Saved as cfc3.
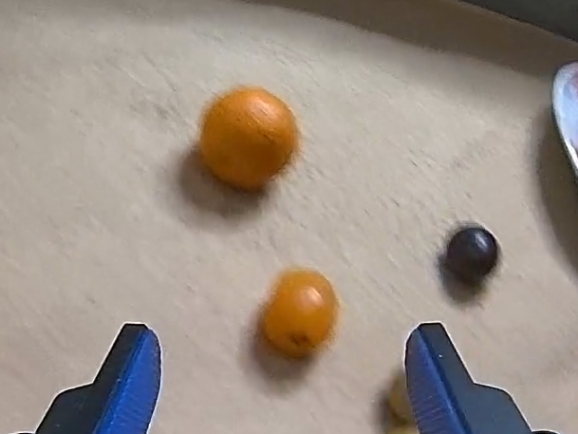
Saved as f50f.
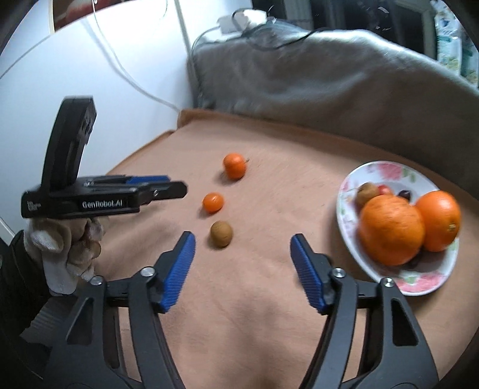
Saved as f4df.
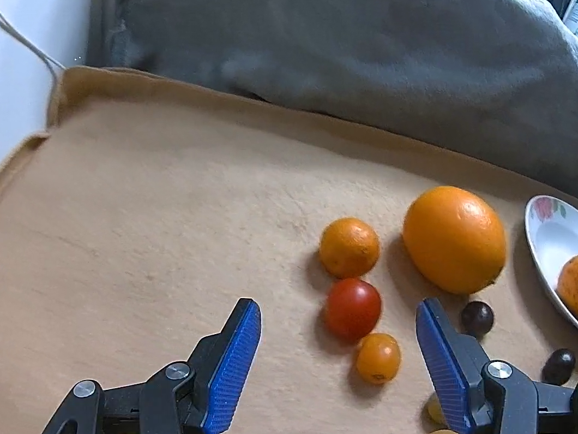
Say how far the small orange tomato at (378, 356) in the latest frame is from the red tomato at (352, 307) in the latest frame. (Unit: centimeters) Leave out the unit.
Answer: 2.9
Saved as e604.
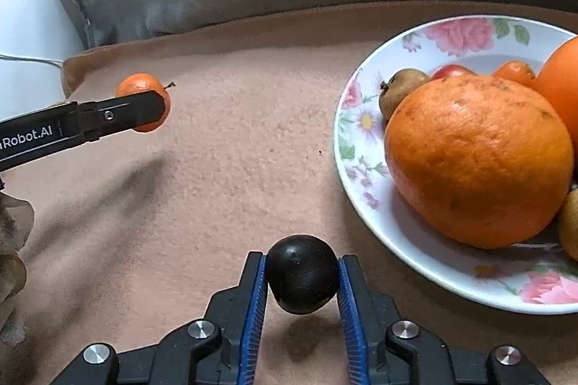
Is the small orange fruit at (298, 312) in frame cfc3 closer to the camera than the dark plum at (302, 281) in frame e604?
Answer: no
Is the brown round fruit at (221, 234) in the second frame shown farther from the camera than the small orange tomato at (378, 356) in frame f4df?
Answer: yes
